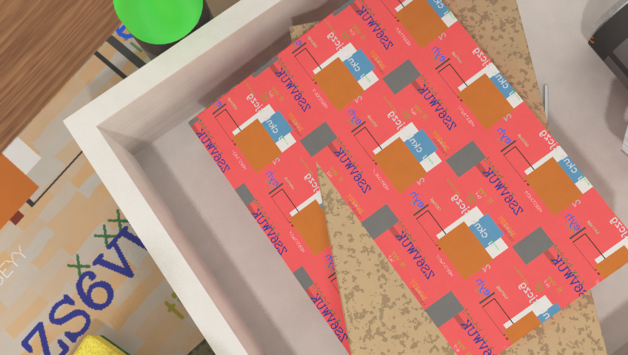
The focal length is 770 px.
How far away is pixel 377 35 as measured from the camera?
1.398ft

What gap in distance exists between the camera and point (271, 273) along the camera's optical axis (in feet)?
1.570

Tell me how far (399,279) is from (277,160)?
0.093m

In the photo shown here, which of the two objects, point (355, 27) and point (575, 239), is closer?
point (575, 239)

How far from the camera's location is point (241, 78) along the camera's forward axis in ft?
1.640

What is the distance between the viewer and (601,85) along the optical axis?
49.0cm

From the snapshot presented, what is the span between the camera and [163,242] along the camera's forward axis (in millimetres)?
413

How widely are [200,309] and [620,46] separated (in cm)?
28.2

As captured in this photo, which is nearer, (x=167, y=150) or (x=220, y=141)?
(x=220, y=141)

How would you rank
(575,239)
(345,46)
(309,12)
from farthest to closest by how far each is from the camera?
1. (309,12)
2. (345,46)
3. (575,239)

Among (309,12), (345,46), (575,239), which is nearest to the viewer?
(575,239)

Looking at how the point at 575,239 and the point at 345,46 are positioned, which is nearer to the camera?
the point at 575,239

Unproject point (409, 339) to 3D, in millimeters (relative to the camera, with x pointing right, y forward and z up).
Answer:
(50, 402, -85)

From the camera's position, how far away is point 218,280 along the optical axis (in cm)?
48.0

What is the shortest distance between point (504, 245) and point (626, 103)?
0.506 ft

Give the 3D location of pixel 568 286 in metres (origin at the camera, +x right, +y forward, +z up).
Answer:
(0.130, 0.393, -0.056)

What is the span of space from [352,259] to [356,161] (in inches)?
2.10

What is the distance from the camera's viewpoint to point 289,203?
42.4 centimetres

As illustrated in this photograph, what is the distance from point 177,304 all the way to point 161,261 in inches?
3.09

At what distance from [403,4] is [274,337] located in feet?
0.697

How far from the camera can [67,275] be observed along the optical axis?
1.607 feet

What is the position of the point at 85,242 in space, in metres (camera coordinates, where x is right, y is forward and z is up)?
(-0.147, 0.493, -0.042)

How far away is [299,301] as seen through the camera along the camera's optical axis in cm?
47.4
